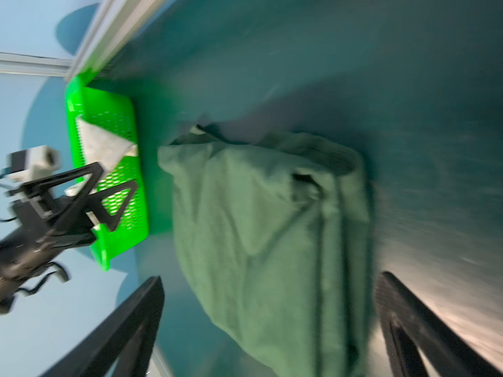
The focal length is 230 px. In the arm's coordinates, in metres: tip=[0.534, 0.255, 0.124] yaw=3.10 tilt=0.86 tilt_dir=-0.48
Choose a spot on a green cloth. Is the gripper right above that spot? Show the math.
Green cloth: at (271, 208)
Where the gripper would land: (360, 220)
Offset right in the image ≈ -0.055 m
Offset up in the image ≈ 0.003 m
Image right, in the arm's axes = (cos(yaw), sin(yaw)) = (cos(3.10), sin(3.10)) = (-0.999, 0.042)
Image up, in the arm's axes = (-sin(yaw), cos(yaw)) = (-0.042, -0.999)
Move = offset right * image right + offset up * image up = -0.055 * (-0.999, 0.042) + 0.003 * (-0.042, -0.999) = (0.055, -0.005) m
Target = tip + move = (0.534, 0.255) + (0.055, -0.005) = (0.589, 0.250) m
Length of the move = sqrt(0.055^2 + (-0.005)^2) = 0.055 m
Lined up (within 0.02 m)? 0.055 >= 0.02, so no
